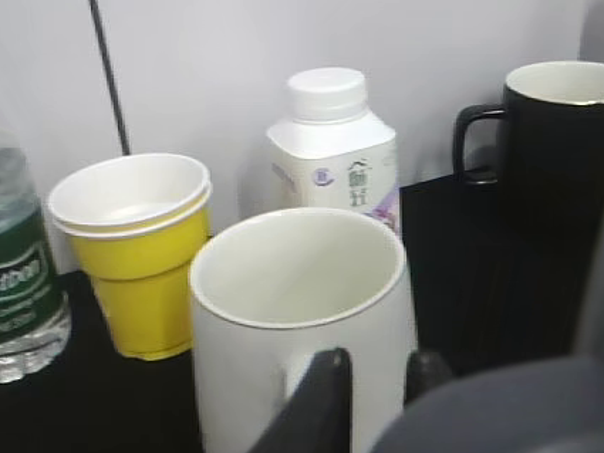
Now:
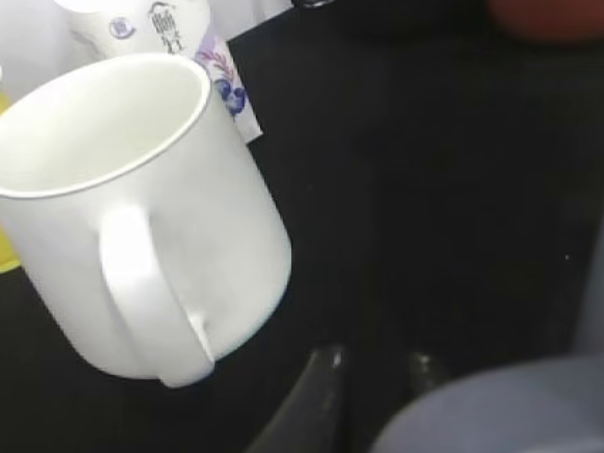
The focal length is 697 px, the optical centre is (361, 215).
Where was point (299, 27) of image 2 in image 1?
[453, 197]
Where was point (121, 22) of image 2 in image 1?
[324, 172]
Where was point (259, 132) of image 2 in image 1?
hidden
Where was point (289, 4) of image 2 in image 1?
[447, 174]
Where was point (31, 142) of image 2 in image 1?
[233, 264]
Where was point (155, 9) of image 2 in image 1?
[354, 167]
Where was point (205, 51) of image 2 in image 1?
[381, 209]
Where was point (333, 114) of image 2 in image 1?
[476, 291]
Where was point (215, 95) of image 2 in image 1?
[406, 268]
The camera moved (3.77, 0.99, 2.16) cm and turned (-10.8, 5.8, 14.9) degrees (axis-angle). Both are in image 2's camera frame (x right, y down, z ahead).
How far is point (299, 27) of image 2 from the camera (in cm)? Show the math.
Same point in image 1: (453, 197)
Lens distortion: small
Corrected for the turn = (453, 197) rotated by (10.8, -5.8, -14.9) degrees = (359, 51)
Shift in x = 359 − 299 = 60 px
Pixels from centre = 359 − 361 = -2 px
Depth = (focal length × move right − pixels from centre × move ahead) / shift = (697 × 3.77 − (-2) × 2.16) / 60 = (2627.69 − (-4.32)) / 60 = 2632.01 / 60 = 43.9 cm
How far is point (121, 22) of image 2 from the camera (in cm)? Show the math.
Same point in image 1: (324, 172)
Lens distortion: small
Corrected for the turn = (324, 172) rotated by (10.8, -5.8, -14.9) degrees = (223, 58)
Shift in x = 223 − 121 = 102 px
Pixels from centre = 223 − 361 = -138 px
Depth = (focal length × move right − pixels from centre × move ahead) / shift = (697 × 3.77 − (-138) × 2.16) / 102 = (2627.69 − (-298.08)) / 102 = 2925.77 / 102 = 28.7 cm
